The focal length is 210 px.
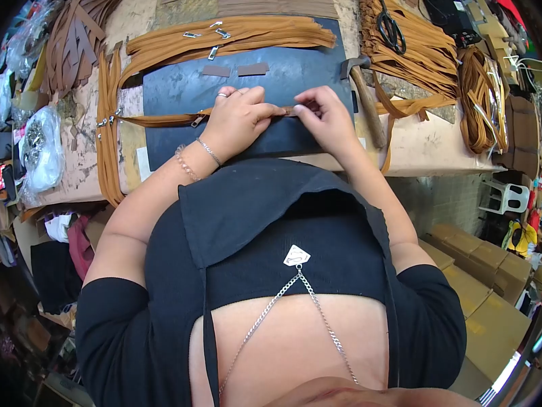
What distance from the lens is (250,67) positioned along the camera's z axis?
314 millimetres

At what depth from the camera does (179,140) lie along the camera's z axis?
337 mm

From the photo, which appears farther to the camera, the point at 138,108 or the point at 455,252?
the point at 455,252

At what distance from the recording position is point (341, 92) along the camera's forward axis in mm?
344

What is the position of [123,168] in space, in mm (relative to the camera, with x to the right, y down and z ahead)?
(-306, -70, 348)

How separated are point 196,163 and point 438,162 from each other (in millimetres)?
637

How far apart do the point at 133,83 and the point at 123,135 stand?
4.28 inches

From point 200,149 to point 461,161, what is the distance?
0.791 meters

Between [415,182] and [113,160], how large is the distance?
180.1 centimetres

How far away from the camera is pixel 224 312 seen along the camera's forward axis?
0.154 meters

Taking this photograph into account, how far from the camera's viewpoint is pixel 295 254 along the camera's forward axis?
0.189 meters

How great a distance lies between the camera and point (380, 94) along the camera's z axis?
1.160 ft

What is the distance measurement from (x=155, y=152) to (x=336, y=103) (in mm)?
323

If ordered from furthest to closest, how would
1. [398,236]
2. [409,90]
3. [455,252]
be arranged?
[455,252] → [409,90] → [398,236]

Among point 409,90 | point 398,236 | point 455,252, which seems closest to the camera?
point 398,236

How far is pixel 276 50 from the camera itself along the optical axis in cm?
31.7

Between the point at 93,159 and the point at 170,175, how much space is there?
0.845 feet

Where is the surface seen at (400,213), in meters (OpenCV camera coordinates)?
(0.223, 0.017, 0.309)

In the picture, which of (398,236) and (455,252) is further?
(455,252)

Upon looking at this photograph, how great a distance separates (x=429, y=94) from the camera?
15.43 inches

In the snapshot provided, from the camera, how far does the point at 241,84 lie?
1.067 feet

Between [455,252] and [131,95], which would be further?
[455,252]

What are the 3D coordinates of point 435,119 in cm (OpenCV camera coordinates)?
(46.8, -23.9, 41.8)
